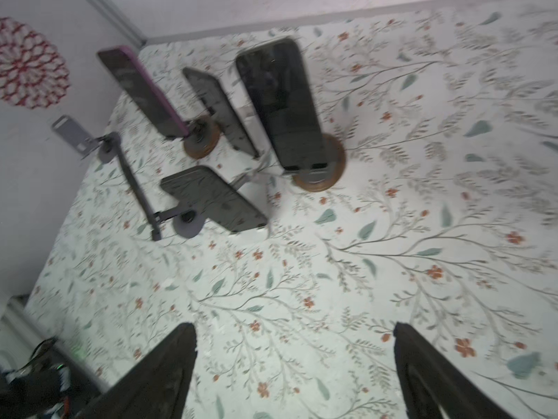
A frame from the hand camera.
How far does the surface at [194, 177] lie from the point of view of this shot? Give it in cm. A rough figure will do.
About 26 cm
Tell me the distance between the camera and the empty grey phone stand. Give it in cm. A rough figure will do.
About 55 cm
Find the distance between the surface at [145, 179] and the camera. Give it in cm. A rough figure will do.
About 54 cm
